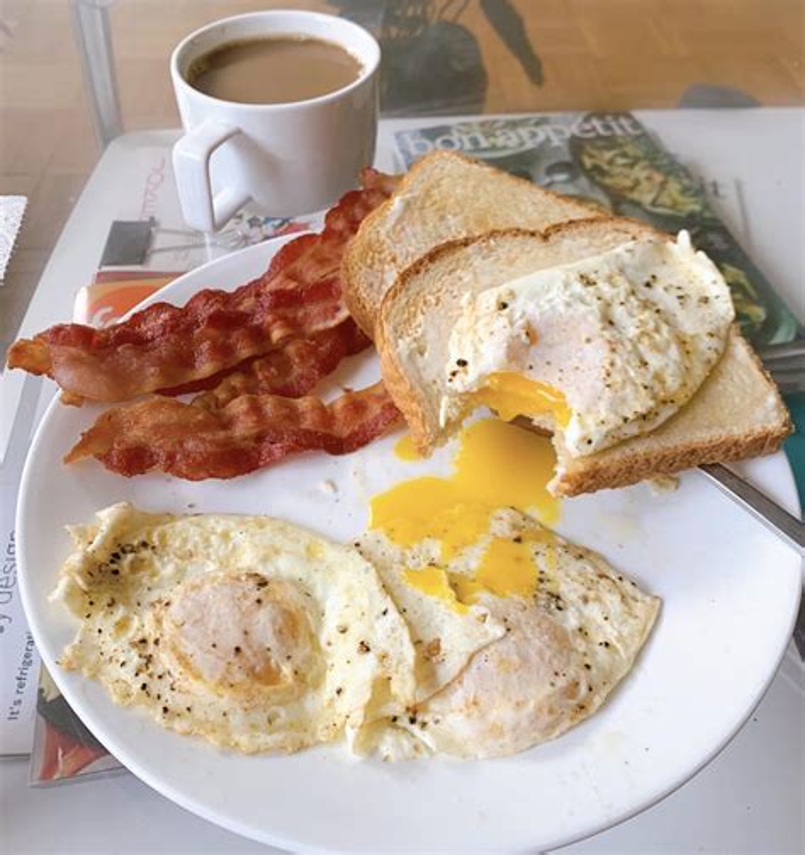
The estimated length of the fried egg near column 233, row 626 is 0.102 meters.
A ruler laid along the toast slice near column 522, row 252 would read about 0.133 meters.
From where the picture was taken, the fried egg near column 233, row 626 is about 0.364 meters away.
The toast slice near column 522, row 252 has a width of 0.088 meters.
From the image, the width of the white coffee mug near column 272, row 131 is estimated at 0.079 meters.
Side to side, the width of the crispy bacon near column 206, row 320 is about 0.027 meters.
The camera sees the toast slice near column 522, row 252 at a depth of 0.445 meters.
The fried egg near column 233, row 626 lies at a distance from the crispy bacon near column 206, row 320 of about 0.124 meters.
